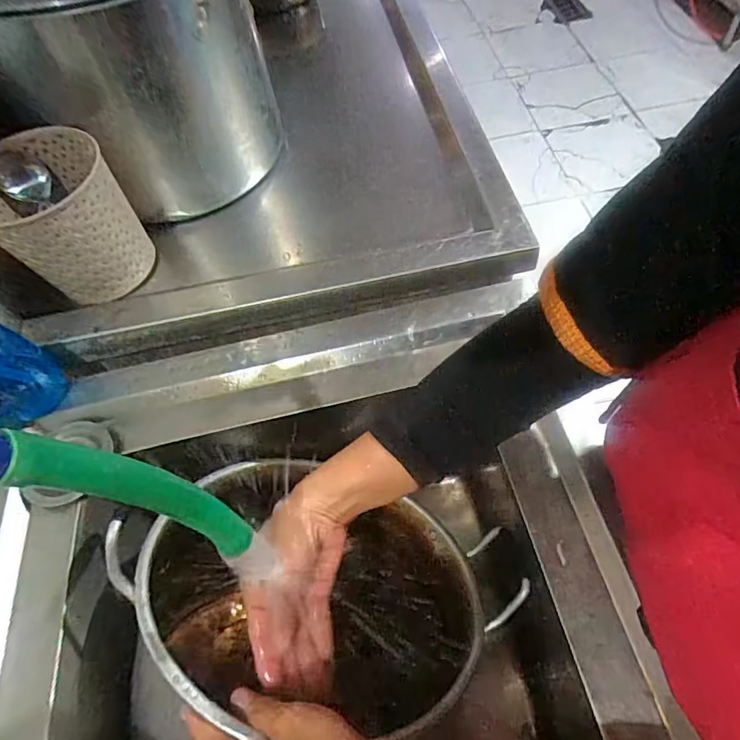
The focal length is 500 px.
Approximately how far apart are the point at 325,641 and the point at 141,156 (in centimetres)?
53.8

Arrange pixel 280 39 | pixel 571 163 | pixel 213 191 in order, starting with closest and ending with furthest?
pixel 213 191
pixel 280 39
pixel 571 163

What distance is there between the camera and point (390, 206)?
25.64 inches

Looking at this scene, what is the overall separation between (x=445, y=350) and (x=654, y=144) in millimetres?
2111

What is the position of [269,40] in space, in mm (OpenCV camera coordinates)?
(-199, -677, 1024)

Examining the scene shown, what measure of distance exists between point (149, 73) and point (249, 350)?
0.29m

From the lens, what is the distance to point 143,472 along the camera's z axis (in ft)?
0.79

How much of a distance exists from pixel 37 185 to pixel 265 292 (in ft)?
0.85

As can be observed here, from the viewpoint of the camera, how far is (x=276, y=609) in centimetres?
37.7

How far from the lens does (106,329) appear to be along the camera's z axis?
1.828 ft

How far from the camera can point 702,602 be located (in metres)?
0.21

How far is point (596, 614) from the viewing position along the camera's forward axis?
39.0 centimetres

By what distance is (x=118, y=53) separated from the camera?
0.49 meters

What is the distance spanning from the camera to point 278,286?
1.854ft

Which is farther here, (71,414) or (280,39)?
(280,39)

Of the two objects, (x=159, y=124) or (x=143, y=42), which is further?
(x=159, y=124)

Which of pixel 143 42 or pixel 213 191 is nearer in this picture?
pixel 143 42

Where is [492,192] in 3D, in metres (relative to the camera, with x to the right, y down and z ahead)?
(0.155, -0.220, 0.601)

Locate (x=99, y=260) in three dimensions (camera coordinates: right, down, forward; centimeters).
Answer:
(-27.8, -11.6, 54.5)

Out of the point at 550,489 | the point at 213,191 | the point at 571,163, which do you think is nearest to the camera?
the point at 550,489

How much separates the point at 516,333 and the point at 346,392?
211 mm

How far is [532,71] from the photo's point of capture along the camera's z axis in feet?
7.67

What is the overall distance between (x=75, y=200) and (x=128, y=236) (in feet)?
0.27
